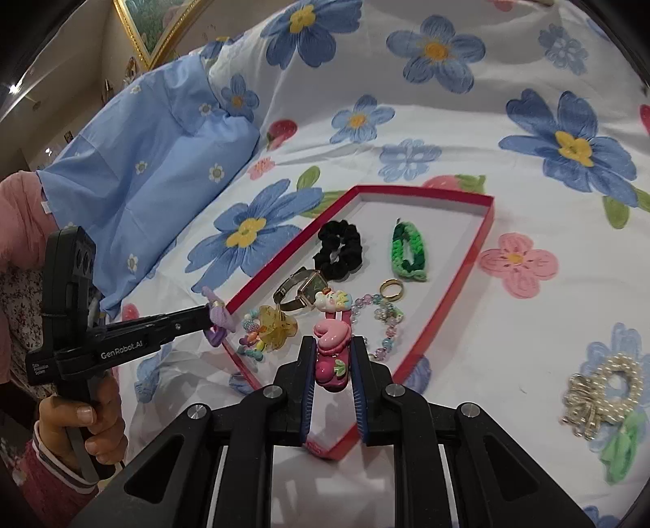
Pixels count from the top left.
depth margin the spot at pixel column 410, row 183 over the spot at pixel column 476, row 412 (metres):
0.28
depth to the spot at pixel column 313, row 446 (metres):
0.13
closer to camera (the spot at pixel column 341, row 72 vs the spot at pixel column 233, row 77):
spot at pixel column 341, row 72
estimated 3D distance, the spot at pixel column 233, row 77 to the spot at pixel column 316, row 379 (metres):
0.79
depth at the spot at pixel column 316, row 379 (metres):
0.11
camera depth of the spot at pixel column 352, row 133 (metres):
0.45
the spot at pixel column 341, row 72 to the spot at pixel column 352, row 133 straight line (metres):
0.15
